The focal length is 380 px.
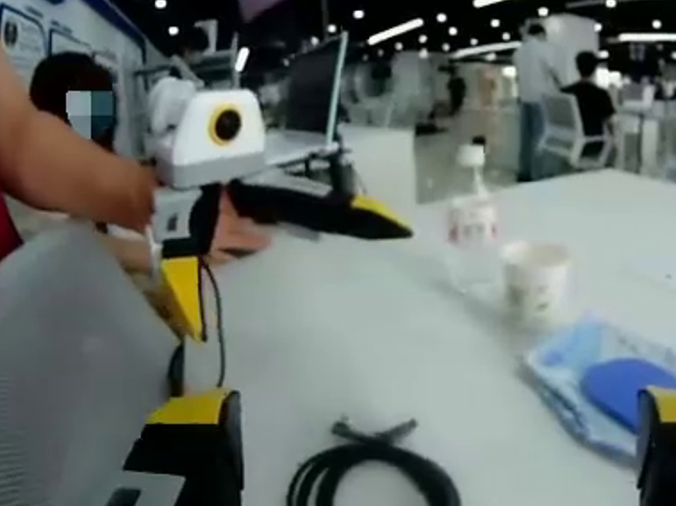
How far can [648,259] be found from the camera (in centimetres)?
42.4

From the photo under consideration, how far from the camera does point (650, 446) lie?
59 mm

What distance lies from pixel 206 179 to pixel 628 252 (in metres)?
0.575

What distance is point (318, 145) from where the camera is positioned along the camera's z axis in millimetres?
769

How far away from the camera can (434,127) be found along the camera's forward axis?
492.7 cm

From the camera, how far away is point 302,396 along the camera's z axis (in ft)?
1.068

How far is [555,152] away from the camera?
255.7 cm

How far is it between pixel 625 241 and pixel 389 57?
5.168 metres

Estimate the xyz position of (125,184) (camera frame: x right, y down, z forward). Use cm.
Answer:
(-17.9, -5.1, 27.4)

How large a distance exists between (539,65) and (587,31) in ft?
6.745

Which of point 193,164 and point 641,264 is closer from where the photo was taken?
point 193,164

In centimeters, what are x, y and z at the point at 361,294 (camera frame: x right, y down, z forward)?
(2.9, 5.3, 48.1)

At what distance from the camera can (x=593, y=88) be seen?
7.353ft

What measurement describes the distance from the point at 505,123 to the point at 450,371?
460.6 centimetres

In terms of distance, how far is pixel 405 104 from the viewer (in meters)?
4.967

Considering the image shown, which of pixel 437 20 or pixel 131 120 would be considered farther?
pixel 437 20

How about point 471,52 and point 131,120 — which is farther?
point 471,52

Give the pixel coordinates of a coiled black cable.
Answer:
(373, 505)
